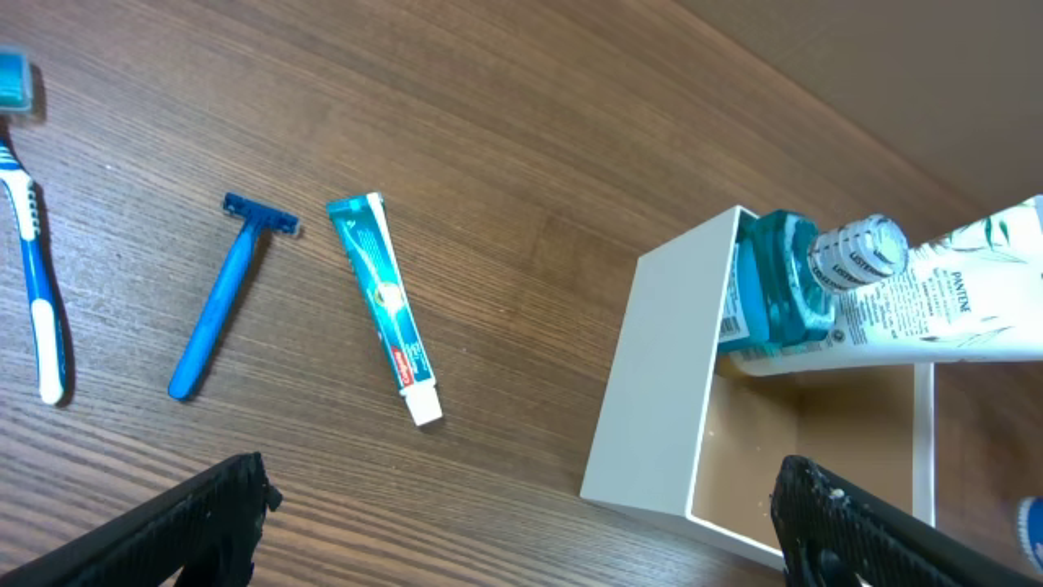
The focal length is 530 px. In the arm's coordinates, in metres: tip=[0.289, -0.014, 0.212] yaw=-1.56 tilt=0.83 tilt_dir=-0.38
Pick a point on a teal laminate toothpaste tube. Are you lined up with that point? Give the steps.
Teal laminate toothpaste tube: at (356, 212)
Where the gripper would land, going straight down: (361, 463)
Offset right in the picture ≈ -0.019 m
Offset up in the picture ≈ 0.144 m
Picture right, in the arm's axes = (cos(yaw), sin(yaw)) = (cos(-1.56), sin(-1.56)) = (0.011, -1.000)
Picture up, in the arm's axes = (-sin(yaw), cos(yaw)) = (1.000, 0.011)
Move = offset right × picture right + offset up × picture up = -0.019 × (0.011, -1.000) + 0.144 × (1.000, 0.011) = (0.144, 0.021) m
New position = tip + move = (0.289, -0.014) + (0.144, 0.021) = (0.433, 0.007) m
Length of the move = √(0.144² + 0.021²) = 0.146 m
Lined up (within 0.02 m)? 0.146 ≥ 0.02, so no
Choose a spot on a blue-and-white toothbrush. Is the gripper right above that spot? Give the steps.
Blue-and-white toothbrush: at (56, 382)
Where the gripper would land, going straight down: (361, 463)
Offset right in the picture ≈ -0.143 m
Offset up in the picture ≈ 0.035 m
Picture right, in the arm's axes = (cos(yaw), sin(yaw)) = (cos(-1.56), sin(-1.56)) = (0.011, -1.000)
Picture up, in the arm's axes = (-sin(yaw), cos(yaw)) = (1.000, 0.011)
Move = offset right × picture right + offset up × picture up = -0.143 × (0.011, -1.000) + 0.035 × (1.000, 0.011) = (0.033, 0.143) m
New position = tip + move = (0.289, -0.014) + (0.033, 0.143) = (0.322, 0.129) m
Length of the move = √(0.033² + 0.143²) = 0.147 m
Lined up (within 0.02 m)? 0.147 ≥ 0.02, so no
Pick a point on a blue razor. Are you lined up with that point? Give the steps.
Blue razor: at (266, 219)
Where the gripper would land, going straight down: (361, 463)
Offset right in the picture ≈ -0.067 m
Offset up in the picture ≈ 0.130 m
Picture right, in the arm's axes = (cos(yaw), sin(yaw)) = (cos(-1.56), sin(-1.56)) = (0.011, -1.000)
Picture up, in the arm's axes = (-sin(yaw), cos(yaw)) = (1.000, 0.011)
Move = offset right × picture right + offset up × picture up = -0.067 × (0.011, -1.000) + 0.130 × (1.000, 0.011) = (0.129, 0.068) m
New position = tip + move = (0.289, -0.014) + (0.129, 0.068) = (0.418, 0.054) m
Length of the move = √(0.129² + 0.068²) = 0.146 m
Lined up (within 0.02 m)? 0.146 ≥ 0.02, so no
